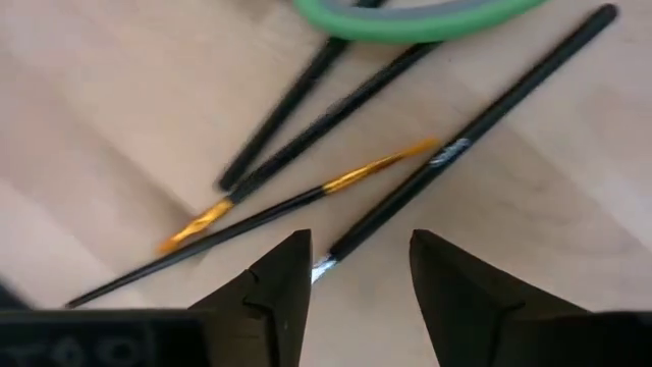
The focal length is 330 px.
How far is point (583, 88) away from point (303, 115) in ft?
0.27

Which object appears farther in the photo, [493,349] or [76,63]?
[76,63]

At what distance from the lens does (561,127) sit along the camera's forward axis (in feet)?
0.32

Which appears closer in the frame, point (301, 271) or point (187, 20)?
point (301, 271)

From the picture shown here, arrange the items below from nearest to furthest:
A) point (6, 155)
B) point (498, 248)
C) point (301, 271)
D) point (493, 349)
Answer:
1. point (493, 349)
2. point (301, 271)
3. point (498, 248)
4. point (6, 155)

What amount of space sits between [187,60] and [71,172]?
0.239 ft

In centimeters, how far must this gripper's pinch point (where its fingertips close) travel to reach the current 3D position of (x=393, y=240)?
1.5

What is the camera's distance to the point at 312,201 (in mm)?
117

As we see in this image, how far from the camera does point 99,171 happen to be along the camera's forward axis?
5.23 inches

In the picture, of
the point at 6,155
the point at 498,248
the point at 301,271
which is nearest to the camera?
the point at 301,271

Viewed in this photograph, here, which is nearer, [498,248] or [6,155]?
[498,248]

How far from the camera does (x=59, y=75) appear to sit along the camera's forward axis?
0.12 metres

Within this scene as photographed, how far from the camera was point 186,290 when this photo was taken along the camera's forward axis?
0.14 m

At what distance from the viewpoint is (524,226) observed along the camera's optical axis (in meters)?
0.11

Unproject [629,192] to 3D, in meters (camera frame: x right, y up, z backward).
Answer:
(0.091, -0.002, -0.098)

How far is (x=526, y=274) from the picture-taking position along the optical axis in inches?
4.34

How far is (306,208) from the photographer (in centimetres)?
11.9

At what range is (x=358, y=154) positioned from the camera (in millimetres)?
111

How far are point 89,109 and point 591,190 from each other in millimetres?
178

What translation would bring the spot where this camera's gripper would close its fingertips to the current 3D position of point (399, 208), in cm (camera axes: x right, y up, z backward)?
(1.4, 1.1, -0.2)

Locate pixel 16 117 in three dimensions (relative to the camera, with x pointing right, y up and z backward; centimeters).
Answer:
(-12.8, 2.8, -13.4)

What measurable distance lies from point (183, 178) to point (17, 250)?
3.93 inches

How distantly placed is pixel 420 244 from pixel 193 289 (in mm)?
99

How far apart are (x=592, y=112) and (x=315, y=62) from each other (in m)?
0.08

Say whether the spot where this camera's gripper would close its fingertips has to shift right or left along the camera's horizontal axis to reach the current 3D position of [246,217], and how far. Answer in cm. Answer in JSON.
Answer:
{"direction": "left", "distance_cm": 4.2}

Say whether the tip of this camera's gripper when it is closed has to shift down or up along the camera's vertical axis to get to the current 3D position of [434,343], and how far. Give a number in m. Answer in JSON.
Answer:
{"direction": "down", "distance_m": 0.024}

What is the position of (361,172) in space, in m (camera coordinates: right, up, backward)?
(0.011, 0.004, -0.111)
